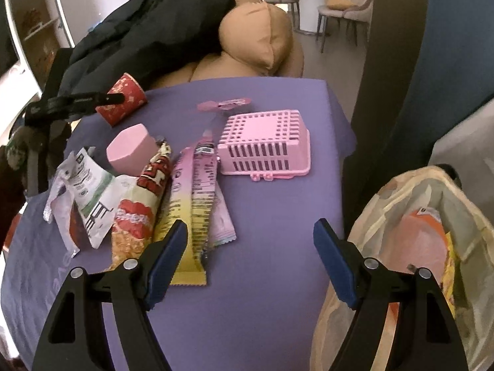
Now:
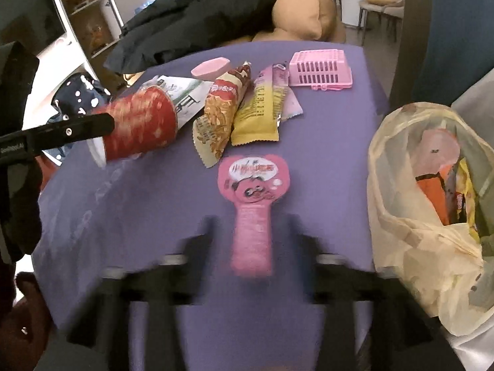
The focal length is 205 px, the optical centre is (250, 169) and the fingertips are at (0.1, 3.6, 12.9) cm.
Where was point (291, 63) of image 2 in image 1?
[220, 144]
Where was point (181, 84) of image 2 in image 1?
[95, 174]
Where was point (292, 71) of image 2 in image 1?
[223, 155]
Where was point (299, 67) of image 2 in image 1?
[231, 151]
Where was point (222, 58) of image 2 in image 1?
[142, 126]
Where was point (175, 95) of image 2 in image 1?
[90, 193]
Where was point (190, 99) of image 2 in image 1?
[102, 208]
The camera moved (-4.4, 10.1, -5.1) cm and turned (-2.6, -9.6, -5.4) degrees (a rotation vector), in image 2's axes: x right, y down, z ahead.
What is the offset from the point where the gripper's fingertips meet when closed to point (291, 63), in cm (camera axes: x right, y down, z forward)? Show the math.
In image 1: (220, 144)
Lens distortion: too large to triangulate
Depth ≈ 22.6 cm
Right of the camera ≈ 5.1 cm
Down from the camera ≈ -13.2 cm
Offset = (right, down, depth) − fingertips = (5.1, -13.2, 22.6) − (0.1, 3.6, 12.9) = (5.0, -16.8, 9.7) cm
Is that point where the fingertips would close? no
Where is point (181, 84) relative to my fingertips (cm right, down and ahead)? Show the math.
In image 1: (95, 174)
Lens distortion: too large to triangulate
Depth ≈ 26.1 cm
Right of the camera ≈ -9.7 cm
Down from the camera ≈ -12.0 cm
Offset = (right, down, depth) − fingertips = (-9.7, -12.0, 26.1) − (0.1, 3.6, 12.9) = (-9.8, -15.6, 13.2) cm
Is that point where the fingertips would close? no
